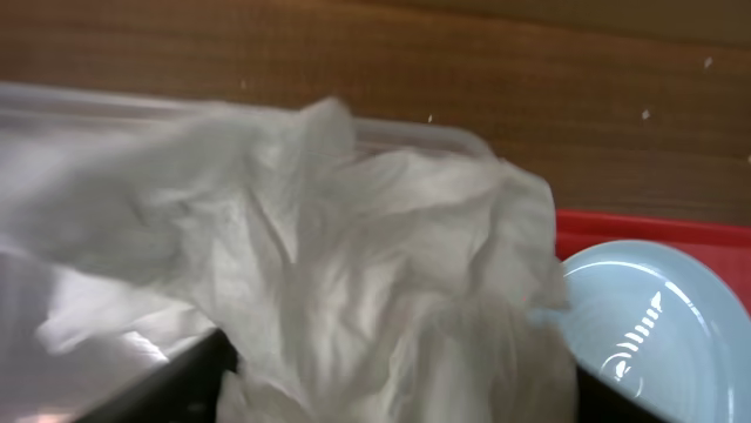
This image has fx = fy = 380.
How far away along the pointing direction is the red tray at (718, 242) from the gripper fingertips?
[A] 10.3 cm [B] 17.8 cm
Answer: B
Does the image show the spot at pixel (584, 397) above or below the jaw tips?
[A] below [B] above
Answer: A
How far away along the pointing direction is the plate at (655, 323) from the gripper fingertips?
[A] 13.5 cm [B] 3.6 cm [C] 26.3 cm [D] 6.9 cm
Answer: A
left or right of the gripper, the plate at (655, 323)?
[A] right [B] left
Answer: A
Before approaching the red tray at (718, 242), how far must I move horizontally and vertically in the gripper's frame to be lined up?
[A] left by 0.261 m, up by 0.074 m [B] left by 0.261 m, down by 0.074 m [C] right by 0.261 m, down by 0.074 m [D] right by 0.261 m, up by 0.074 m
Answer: C
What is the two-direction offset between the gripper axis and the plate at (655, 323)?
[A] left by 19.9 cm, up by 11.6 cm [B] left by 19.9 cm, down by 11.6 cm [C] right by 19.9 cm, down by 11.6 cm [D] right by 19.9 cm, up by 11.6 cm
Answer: C
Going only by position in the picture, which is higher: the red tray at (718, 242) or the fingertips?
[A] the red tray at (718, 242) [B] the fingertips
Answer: A
